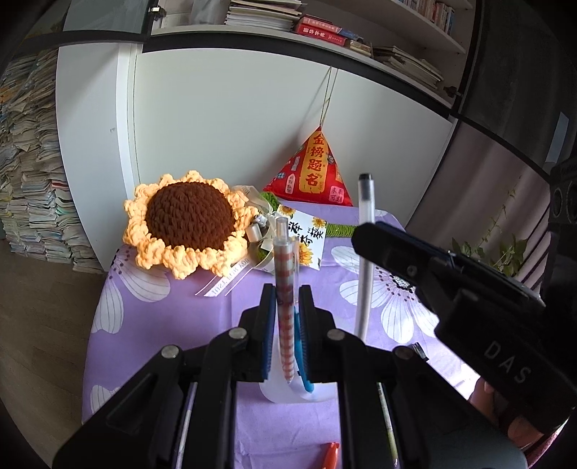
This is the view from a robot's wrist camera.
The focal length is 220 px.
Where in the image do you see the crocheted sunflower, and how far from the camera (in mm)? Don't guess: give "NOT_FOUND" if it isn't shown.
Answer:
(188, 224), 258 millimetres
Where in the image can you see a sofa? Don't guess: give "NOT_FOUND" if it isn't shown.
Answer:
NOT_FOUND
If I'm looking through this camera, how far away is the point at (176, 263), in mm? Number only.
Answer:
234
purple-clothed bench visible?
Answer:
yep
